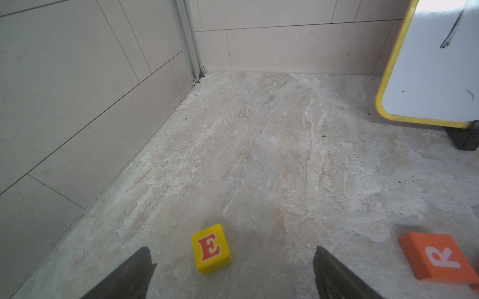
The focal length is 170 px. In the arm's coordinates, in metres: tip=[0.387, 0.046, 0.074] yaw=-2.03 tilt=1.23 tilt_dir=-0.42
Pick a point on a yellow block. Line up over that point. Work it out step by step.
Yellow block: pixel (210, 245)
Where the gripper would land: (242, 276)
Error right in the picture ≈ -0.025 m
Error up in the picture ≈ 0.018 m
Picture right, in the arm's axes = (cos(yaw), sin(yaw)) = (cos(-2.03), sin(-2.03)) = (-0.443, -0.896)
Picture up, in the arm's axes = (-sin(yaw), cos(yaw)) = (0.896, -0.443)
Move = error right · picture right + error up · picture up = -0.025 · (-0.443, -0.896) + 0.018 · (0.896, -0.443) = (0.027, 0.014) m
Target = tip + move = (0.387, 0.046) + (0.027, 0.014) = (0.414, 0.060) m
Length of the move = √(0.027² + 0.014²) = 0.030 m
Already lined up (within 0.02 m)? 0.030 ≥ 0.02, so no
